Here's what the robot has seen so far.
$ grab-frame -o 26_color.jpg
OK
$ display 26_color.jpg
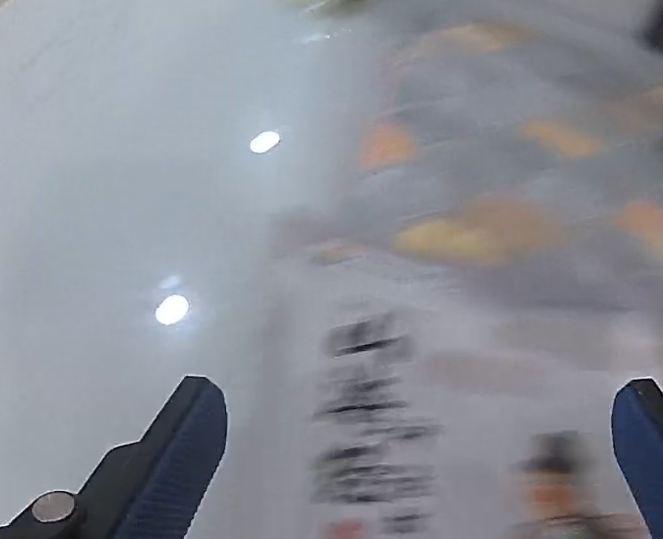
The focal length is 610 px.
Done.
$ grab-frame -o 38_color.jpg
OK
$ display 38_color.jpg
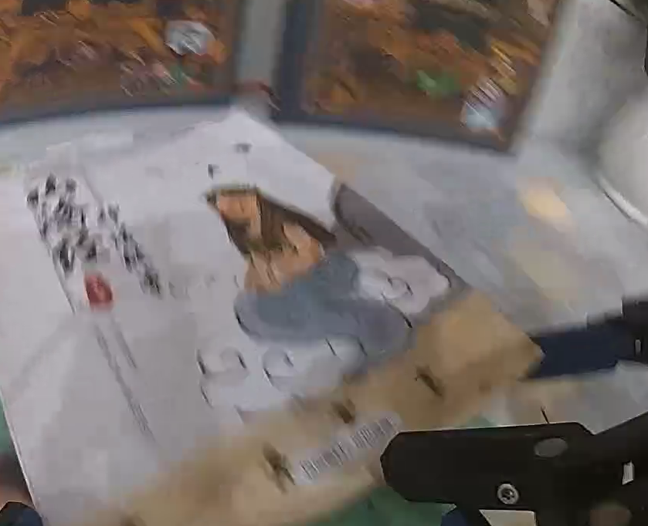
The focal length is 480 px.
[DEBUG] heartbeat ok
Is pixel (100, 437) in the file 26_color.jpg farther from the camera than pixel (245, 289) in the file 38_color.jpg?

yes

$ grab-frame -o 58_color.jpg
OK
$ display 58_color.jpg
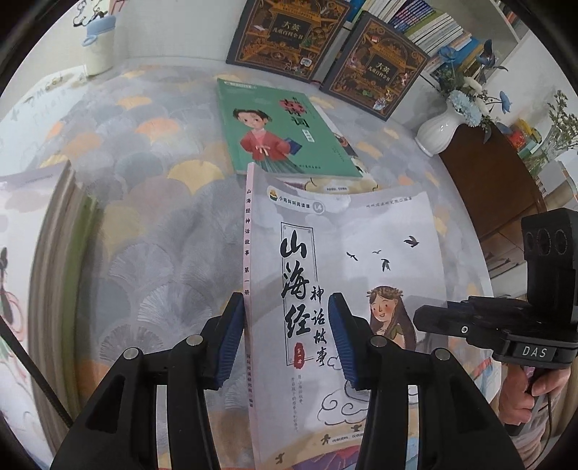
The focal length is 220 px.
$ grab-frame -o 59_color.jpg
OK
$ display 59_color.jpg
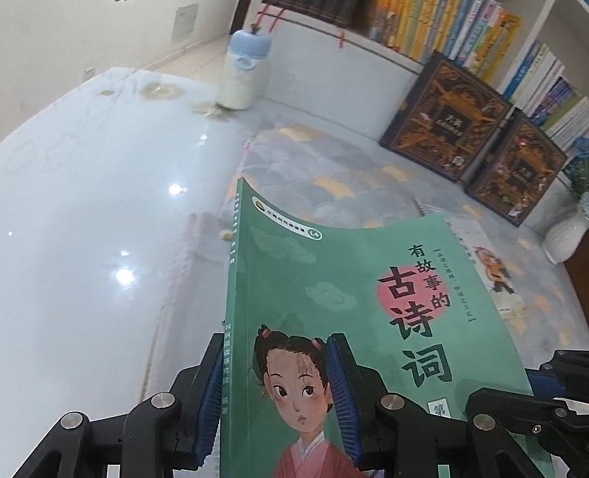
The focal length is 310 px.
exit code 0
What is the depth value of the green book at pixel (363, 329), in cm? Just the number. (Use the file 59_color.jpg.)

16.3

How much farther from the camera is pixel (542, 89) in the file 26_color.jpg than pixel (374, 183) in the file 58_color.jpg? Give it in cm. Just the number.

14.2

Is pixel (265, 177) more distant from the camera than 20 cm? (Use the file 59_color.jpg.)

yes

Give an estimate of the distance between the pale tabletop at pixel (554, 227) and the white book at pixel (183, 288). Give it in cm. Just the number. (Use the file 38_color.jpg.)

25.2

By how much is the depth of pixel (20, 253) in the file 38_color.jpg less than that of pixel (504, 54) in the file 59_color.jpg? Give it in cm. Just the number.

30.0

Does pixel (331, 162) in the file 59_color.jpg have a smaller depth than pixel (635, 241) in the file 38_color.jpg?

no

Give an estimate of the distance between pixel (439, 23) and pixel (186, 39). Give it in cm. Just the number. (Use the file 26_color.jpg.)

21.8

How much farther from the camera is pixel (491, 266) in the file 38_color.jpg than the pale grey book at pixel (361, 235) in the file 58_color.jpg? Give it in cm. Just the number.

7.0

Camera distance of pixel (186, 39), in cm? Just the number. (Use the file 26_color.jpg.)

42.9

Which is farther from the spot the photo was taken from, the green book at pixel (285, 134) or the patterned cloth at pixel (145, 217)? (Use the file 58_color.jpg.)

green book

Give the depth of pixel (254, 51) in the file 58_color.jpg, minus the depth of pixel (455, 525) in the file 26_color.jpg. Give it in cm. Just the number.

14.8

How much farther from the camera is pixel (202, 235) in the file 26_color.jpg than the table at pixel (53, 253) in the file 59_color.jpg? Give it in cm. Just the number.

9.2

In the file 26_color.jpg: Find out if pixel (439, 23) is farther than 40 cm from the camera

yes

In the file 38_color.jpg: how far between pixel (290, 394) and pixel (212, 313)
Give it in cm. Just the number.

3.7

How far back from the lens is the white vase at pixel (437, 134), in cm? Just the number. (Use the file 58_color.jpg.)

43.7

